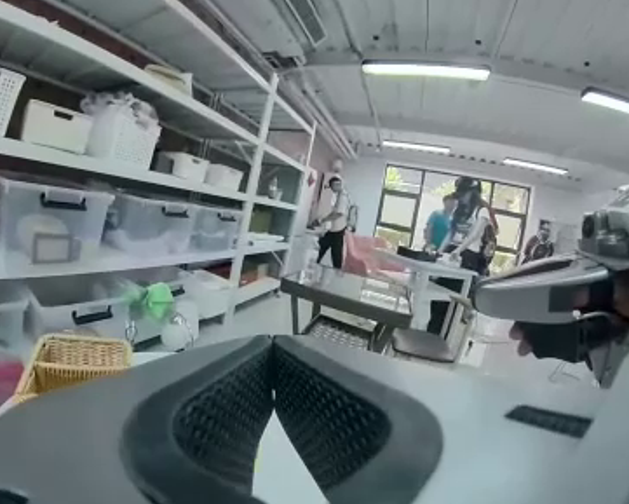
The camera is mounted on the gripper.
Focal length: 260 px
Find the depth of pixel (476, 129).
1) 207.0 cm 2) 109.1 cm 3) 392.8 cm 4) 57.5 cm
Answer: 3
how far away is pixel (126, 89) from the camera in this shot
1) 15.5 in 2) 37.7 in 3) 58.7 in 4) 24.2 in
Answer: 2
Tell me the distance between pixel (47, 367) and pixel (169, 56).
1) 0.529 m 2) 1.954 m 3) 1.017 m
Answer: 2
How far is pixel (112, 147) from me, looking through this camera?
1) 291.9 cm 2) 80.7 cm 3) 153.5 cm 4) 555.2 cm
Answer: 2
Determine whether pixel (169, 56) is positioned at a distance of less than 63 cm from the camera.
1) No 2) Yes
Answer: 1
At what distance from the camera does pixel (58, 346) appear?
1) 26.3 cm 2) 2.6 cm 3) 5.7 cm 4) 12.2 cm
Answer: 1
